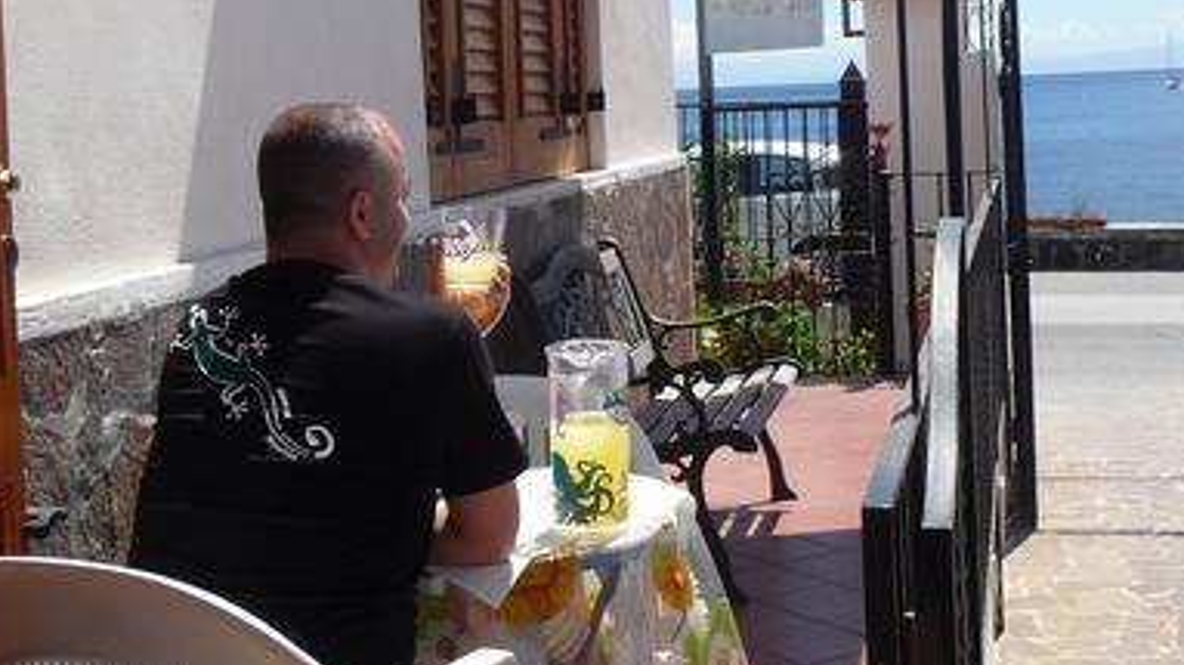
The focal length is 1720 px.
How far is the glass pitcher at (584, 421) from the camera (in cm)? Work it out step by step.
Edge pixels: (587, 338), (592, 528)
True span ≈ 31.6 cm
Span in the image = sqrt((592 - 587)^2 + (528 - 338)^2) = 190 px
Depth = focal length * true span / span in the image = 1720 * 31.6 / 190 = 286.1 cm
